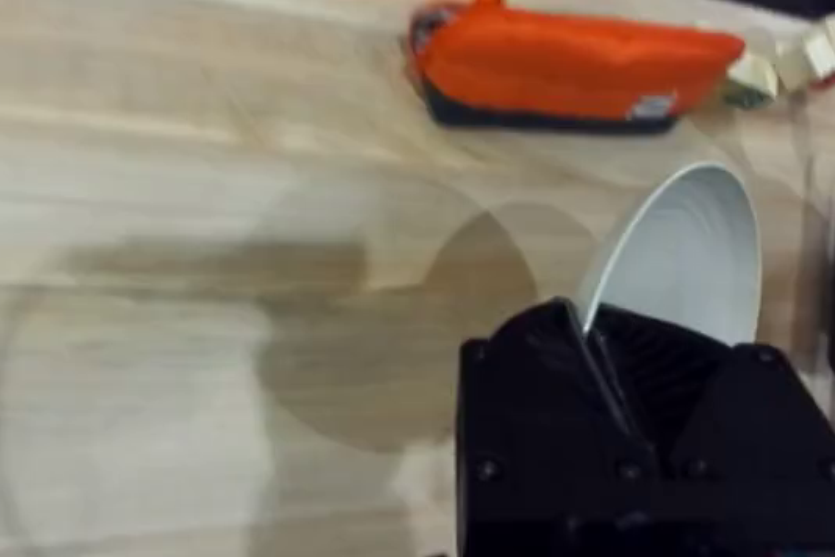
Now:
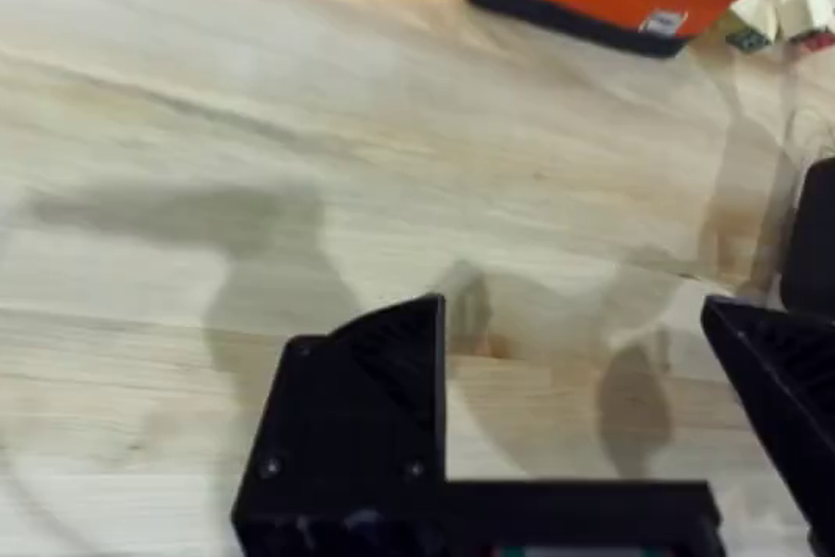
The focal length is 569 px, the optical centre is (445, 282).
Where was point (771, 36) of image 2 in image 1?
[773, 91]
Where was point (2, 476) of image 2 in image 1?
out of view
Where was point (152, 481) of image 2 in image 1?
out of view
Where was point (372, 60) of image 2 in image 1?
[346, 203]
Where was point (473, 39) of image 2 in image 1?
[450, 159]
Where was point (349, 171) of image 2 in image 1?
[336, 324]
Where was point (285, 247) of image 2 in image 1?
[277, 421]
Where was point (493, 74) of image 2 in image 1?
[477, 189]
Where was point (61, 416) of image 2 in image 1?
out of view
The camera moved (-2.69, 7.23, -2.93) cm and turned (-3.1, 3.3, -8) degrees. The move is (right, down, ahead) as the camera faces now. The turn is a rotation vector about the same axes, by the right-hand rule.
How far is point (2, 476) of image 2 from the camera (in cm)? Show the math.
Match in image 1: out of view, so can't triangulate
Depth by eye ~ 31.8 cm
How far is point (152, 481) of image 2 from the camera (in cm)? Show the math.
Match in image 1: out of view, so can't triangulate
Depth by eye ~ 34.7 cm
